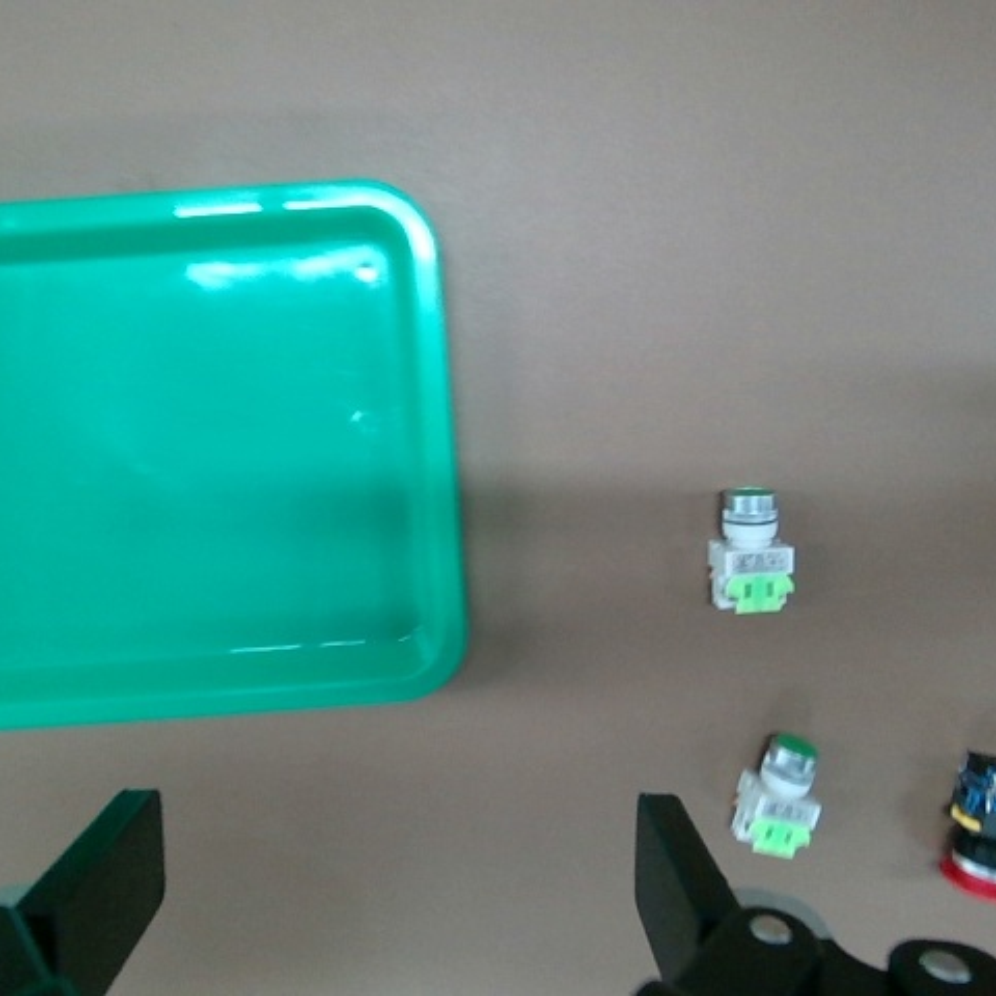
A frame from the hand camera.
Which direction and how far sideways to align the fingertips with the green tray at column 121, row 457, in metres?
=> Measured left/right from the fingertips, the green tray at column 121, row 457 sits 0.166 metres to the left.
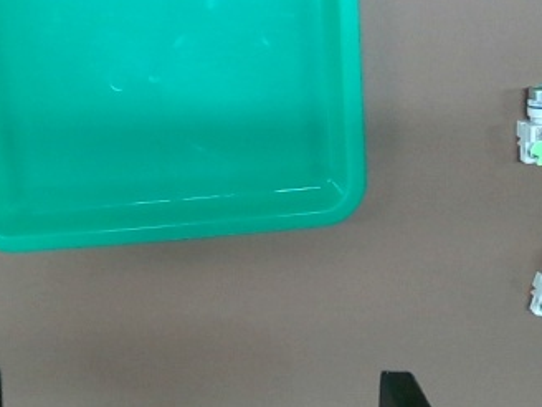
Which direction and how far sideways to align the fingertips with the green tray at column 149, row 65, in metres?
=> Measured left/right from the fingertips, the green tray at column 149, row 65 sits 0.059 metres to the left.
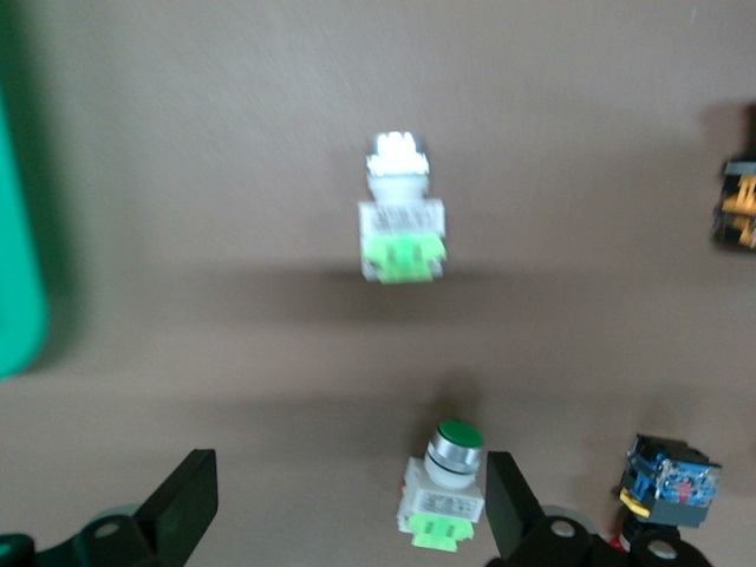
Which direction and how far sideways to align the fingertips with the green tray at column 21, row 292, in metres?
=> Measured left/right from the fingertips, the green tray at column 21, row 292 sits 0.139 metres to the left.
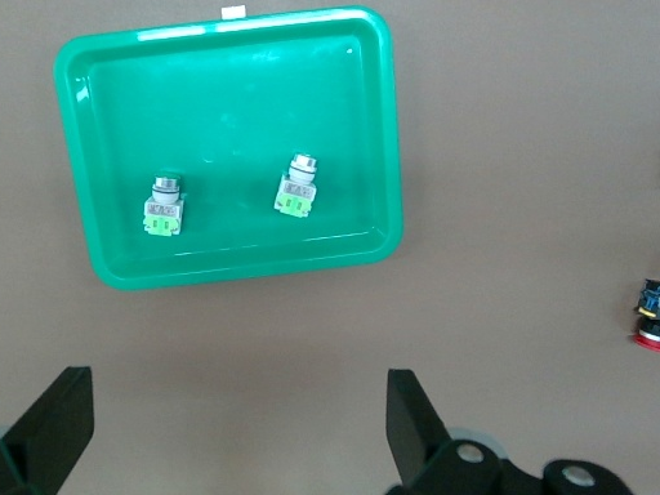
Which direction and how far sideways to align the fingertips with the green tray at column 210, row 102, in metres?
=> Measured left/right from the fingertips, the green tray at column 210, row 102 sits 0.056 metres to the left.
